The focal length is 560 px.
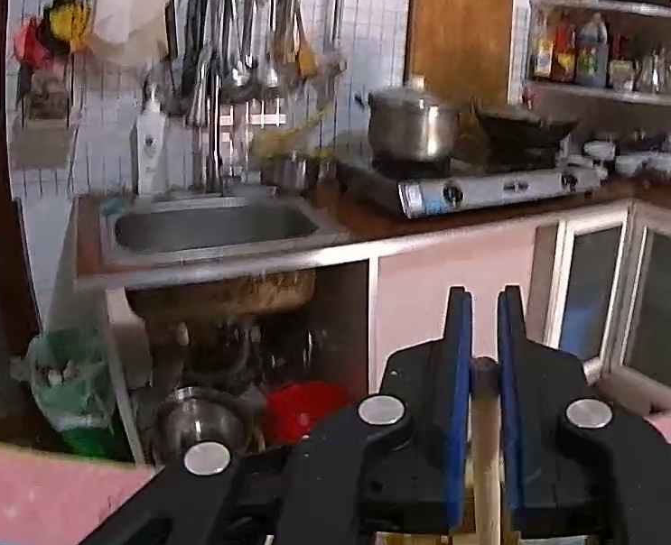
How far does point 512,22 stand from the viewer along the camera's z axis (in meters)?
1.802

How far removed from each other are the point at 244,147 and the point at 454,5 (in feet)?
2.778

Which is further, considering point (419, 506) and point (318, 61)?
point (318, 61)

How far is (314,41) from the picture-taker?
1.522 m

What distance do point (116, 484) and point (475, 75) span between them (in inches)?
67.83

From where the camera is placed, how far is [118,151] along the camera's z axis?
1434mm

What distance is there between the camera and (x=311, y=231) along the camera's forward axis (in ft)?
4.058

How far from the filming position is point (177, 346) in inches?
63.55

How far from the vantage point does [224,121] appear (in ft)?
4.877

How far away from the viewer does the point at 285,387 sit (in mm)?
1524

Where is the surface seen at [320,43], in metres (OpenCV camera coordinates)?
(-0.064, -0.653, 1.531)

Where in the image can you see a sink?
[213,226]

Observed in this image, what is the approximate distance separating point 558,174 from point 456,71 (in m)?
0.547

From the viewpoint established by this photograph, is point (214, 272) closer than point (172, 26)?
Yes

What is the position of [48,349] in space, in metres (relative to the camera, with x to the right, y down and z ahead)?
(-0.801, 0.241, 1.388)

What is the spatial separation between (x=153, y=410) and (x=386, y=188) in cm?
80.6

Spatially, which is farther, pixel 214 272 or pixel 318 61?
pixel 318 61

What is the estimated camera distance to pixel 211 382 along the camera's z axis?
147.2cm
